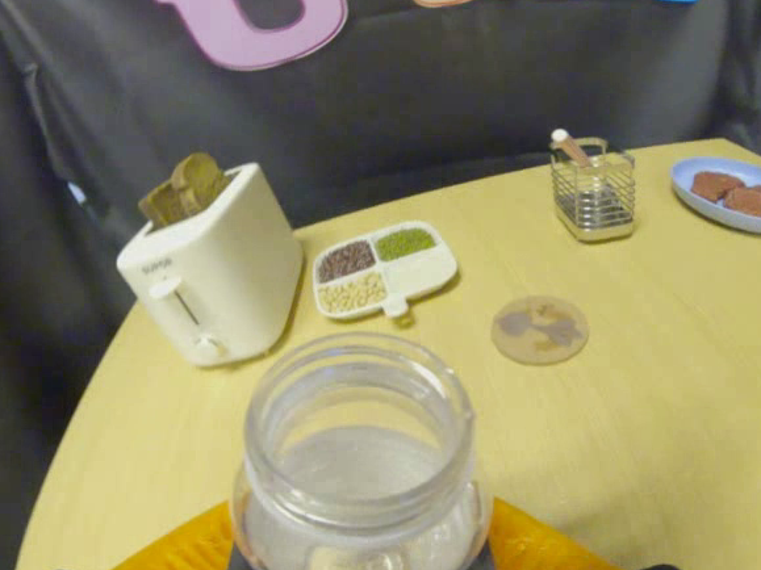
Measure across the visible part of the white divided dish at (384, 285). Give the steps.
True size ≈ 15.9 cm
Edge pixels: (314, 296), (452, 253)
Size in the image = √((452 − 314)² + (296 − 253)²) = 145 px
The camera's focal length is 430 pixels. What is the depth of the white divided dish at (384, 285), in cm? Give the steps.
Distance = focal length × true size / size in the image = 430 × 15.9 / 145 = 47.2 cm
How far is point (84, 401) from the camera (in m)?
0.47
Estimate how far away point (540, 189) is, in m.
0.53
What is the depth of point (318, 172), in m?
0.70
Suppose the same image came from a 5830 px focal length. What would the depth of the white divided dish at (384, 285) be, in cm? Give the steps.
Distance = focal length × true size / size in the image = 5830 × 15.9 / 145 = 639.3 cm
